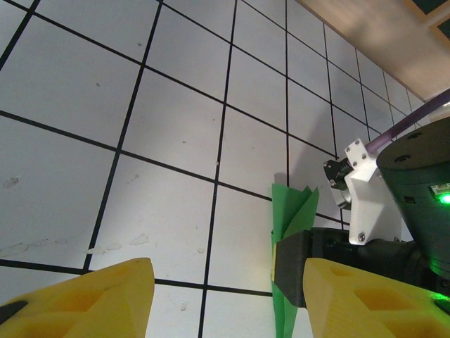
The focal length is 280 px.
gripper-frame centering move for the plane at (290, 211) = Right by 0.076 m, down by 0.115 m.
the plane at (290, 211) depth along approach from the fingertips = 0.201 m.
